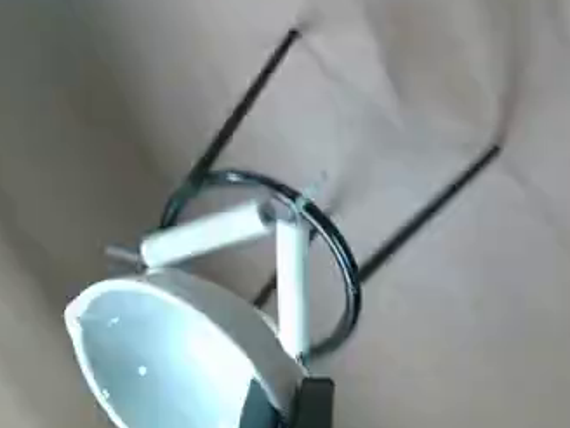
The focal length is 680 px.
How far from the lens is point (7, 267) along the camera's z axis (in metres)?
0.541

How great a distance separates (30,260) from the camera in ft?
1.718

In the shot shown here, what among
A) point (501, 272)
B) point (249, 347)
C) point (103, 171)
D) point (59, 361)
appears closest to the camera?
point (249, 347)

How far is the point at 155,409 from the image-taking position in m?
0.178

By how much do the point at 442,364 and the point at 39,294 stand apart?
0.319m

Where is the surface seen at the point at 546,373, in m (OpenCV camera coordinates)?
(0.143, 0.087, 0.364)

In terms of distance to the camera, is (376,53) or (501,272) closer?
(376,53)

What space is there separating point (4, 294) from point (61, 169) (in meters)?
0.163

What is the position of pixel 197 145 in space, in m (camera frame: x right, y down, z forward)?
(-0.050, -0.040, 0.392)

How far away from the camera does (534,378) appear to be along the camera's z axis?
37.0cm

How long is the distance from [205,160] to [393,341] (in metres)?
0.154

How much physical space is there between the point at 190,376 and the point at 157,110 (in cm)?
24.5

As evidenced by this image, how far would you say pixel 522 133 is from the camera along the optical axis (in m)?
0.302

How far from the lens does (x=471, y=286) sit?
1.173 ft

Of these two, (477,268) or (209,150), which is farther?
(209,150)

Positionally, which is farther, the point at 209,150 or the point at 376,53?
the point at 209,150

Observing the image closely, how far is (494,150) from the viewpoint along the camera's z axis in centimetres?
31.2

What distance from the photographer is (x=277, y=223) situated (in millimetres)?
226

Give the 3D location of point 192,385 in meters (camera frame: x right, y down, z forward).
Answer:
(-0.023, 0.043, 0.175)

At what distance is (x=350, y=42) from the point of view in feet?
1.041

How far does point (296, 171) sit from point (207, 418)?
209mm

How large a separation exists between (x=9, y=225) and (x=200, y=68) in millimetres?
233

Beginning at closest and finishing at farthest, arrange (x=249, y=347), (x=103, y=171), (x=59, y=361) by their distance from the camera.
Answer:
(x=249, y=347), (x=103, y=171), (x=59, y=361)
